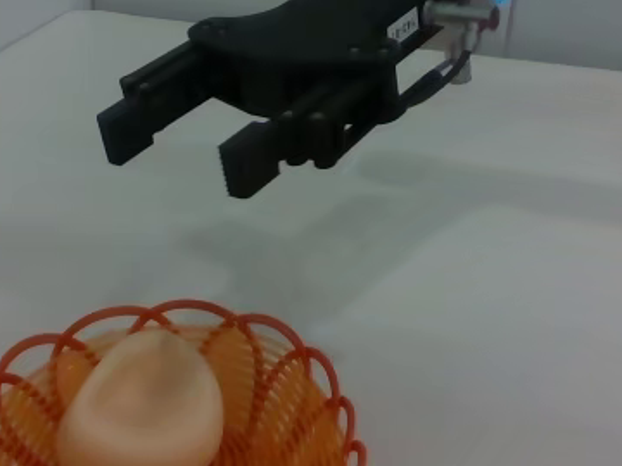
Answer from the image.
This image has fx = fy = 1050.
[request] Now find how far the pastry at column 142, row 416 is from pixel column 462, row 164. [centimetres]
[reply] roughly 37.0 centimetres
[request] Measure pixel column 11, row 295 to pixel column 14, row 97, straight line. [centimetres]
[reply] approx 27.1 centimetres
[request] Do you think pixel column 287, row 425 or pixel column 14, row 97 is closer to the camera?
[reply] Pretty sure it's pixel column 287, row 425.
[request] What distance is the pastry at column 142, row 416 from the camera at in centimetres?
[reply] Depth: 37.8 centimetres.
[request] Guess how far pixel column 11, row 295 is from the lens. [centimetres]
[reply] I'd say 50.7 centimetres.
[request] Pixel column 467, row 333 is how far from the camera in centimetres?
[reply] About 51.6 centimetres from the camera.
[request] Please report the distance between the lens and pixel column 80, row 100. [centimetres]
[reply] Its depth is about 74.3 centimetres.
